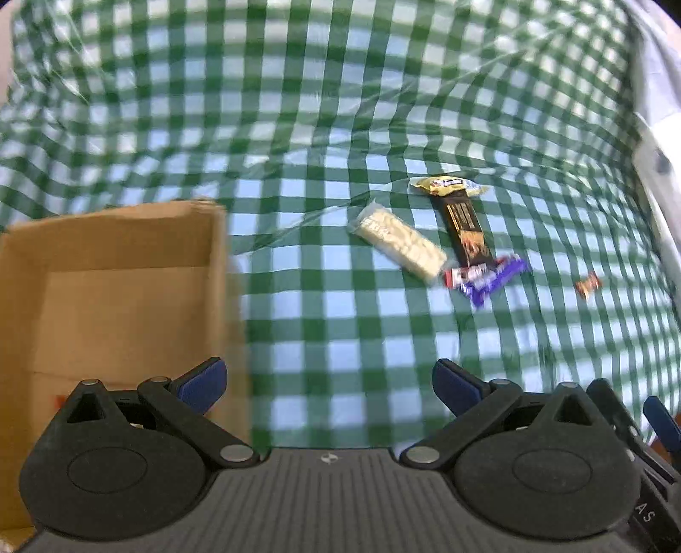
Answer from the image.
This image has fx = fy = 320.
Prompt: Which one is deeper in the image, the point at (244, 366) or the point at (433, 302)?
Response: the point at (433, 302)

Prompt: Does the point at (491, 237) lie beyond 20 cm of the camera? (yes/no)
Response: yes

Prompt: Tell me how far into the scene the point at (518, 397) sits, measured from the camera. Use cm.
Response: about 7.9 cm

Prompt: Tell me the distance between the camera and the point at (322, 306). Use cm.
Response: about 33.8 cm

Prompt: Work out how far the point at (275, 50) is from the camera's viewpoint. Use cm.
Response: about 35.0 cm

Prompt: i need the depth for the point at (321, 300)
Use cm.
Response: about 34.1 cm

